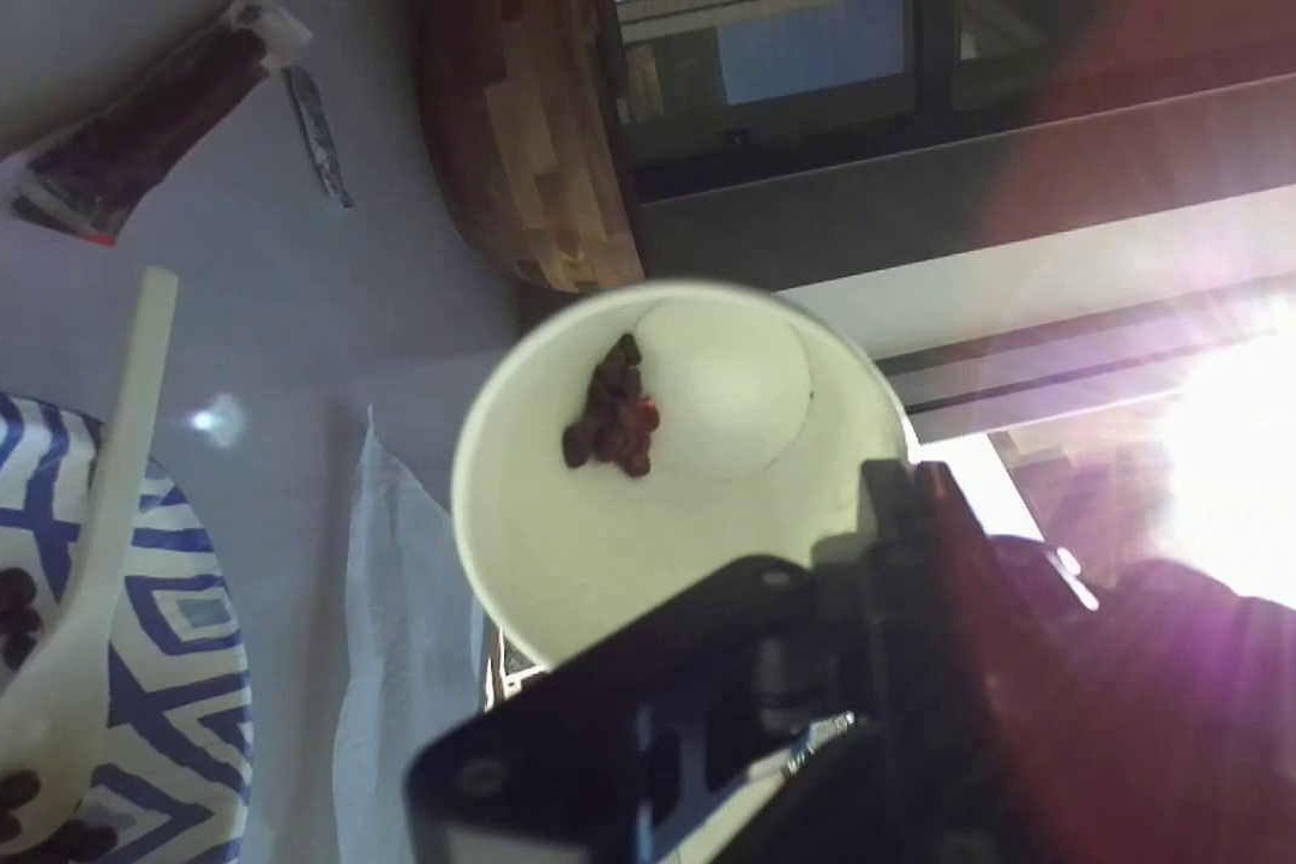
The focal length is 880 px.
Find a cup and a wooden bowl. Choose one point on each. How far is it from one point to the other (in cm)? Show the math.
Cup: at (683, 529), depth ~ 23.0 cm
Wooden bowl: at (529, 144), depth ~ 65.5 cm
Difference in the image plane ~ 28.0 cm
Depth difference = 65.5 - 23.0 = 42.5 cm
Total distance = sqrt(difference in the image plane**2 + depth difference**2) = sqrt(28.0**2 + 42.5**2) = 50.9 cm
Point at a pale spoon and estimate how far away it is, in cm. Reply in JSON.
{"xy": [120, 456], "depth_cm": 22.2}
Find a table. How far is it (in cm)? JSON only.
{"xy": [263, 313], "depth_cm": 38.8}
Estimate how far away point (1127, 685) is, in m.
0.092
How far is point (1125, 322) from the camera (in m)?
1.052
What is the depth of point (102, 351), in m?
0.280
